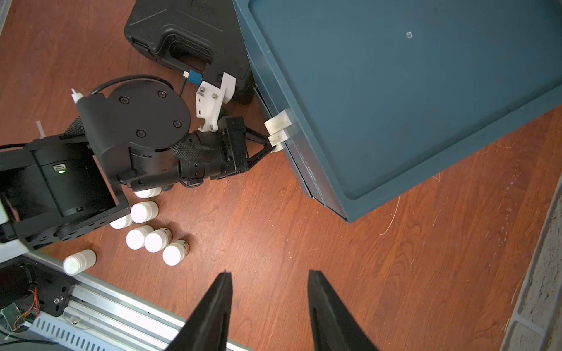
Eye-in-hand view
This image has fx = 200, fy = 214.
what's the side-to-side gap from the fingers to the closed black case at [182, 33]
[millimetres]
left 148
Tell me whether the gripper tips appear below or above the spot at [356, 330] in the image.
above
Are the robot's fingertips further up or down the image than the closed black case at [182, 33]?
down
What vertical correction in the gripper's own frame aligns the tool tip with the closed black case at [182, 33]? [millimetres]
up 134
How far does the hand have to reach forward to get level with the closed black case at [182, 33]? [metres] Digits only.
0.310
